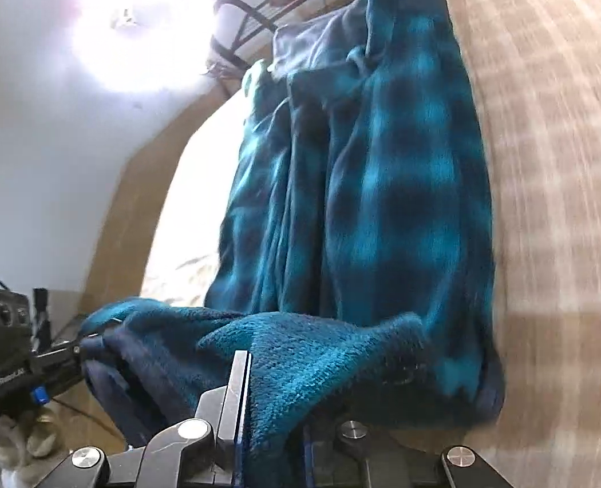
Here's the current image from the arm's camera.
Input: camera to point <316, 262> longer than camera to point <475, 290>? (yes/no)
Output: Yes.
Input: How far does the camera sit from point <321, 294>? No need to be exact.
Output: 24 cm.
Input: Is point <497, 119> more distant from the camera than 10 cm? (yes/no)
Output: Yes.
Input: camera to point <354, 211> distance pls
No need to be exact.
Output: 24 cm.
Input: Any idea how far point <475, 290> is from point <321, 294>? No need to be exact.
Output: 11 cm.
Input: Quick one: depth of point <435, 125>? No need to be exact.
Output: 22 cm.
